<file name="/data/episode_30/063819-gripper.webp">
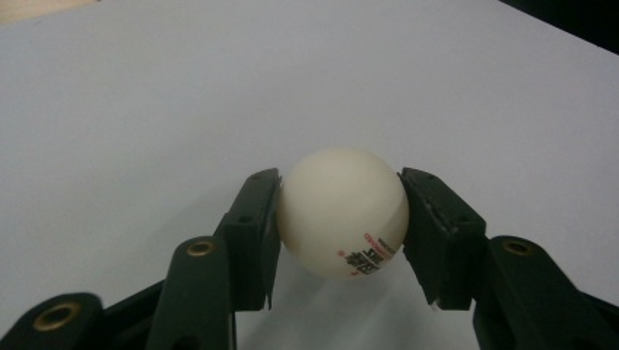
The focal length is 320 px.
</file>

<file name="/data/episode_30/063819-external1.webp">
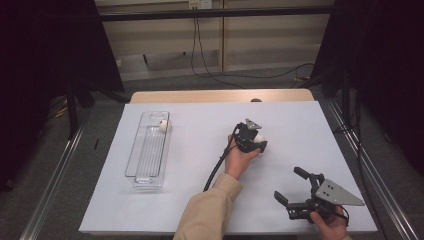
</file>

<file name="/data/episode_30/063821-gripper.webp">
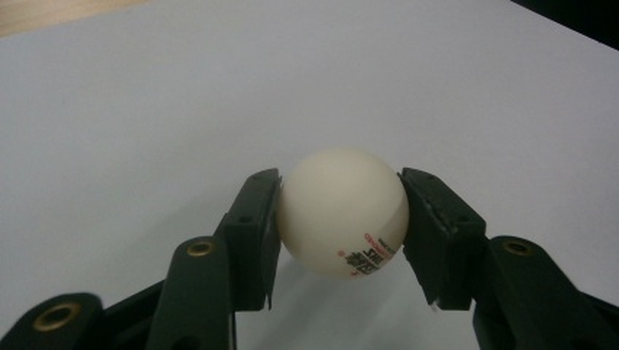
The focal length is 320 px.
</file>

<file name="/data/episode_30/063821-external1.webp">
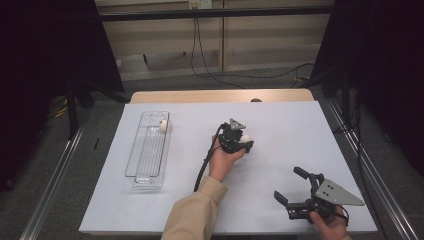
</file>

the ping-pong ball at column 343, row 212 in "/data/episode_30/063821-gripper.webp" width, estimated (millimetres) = 32
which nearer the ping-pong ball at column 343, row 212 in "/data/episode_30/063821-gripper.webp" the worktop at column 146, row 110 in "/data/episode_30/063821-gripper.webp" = ping-pong ball
